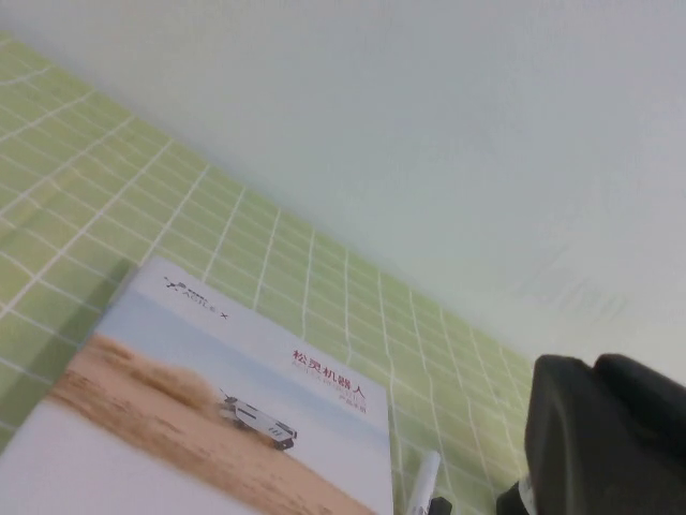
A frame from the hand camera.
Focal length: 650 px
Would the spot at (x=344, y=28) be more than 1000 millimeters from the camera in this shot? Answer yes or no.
no
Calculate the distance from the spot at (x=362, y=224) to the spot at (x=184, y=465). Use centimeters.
~49.8 centimeters
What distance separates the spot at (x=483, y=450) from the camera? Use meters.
Estimated at 0.586 meters.
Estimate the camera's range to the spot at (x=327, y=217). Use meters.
I'd estimate 0.793 meters.
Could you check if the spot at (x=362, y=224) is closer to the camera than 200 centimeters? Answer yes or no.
yes
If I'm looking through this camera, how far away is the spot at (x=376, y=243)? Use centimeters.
It's about 80.6 centimeters away.
